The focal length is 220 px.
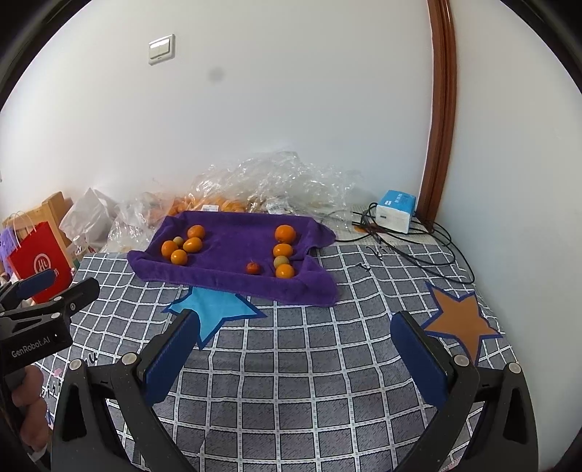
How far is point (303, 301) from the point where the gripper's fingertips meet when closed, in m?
0.21

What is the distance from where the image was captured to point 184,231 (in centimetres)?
49.6

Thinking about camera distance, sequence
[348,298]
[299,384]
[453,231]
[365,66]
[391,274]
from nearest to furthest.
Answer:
[299,384], [348,298], [391,274], [365,66], [453,231]

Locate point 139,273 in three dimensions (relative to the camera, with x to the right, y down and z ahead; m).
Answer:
(-0.303, 0.051, 0.359)

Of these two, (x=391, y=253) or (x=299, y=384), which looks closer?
(x=299, y=384)

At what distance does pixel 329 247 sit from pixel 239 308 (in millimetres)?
220

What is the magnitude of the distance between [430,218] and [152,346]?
747mm

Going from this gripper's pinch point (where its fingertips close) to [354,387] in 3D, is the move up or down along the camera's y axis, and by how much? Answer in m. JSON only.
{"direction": "down", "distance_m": 0.132}

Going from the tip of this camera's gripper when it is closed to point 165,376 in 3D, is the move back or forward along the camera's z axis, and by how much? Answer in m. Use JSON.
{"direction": "back", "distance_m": 0.063}

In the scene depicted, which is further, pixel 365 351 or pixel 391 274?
pixel 391 274

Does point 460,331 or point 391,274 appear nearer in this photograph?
point 460,331

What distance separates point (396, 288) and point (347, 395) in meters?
0.21

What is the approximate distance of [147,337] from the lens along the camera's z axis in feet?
0.88

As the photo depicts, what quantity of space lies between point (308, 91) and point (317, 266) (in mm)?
452

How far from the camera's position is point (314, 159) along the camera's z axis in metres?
0.59

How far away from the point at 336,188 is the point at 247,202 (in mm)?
230

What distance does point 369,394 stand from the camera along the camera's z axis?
0.702 ft

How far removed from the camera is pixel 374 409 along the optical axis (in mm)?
198

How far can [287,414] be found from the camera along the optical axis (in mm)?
200

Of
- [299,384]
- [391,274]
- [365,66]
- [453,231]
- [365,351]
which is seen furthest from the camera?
[453,231]

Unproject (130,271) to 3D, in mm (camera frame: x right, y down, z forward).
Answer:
(-355, 52, 385)

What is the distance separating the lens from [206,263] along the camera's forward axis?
0.41m

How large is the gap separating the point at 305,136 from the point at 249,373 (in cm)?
55.6

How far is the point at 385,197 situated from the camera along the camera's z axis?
1.824 feet

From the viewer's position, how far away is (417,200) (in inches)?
25.44

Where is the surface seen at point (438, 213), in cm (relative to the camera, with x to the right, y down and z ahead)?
(44.9, -10.6, 59.6)

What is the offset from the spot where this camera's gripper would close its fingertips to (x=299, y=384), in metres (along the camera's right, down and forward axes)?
(0.004, 0.128, 0.103)
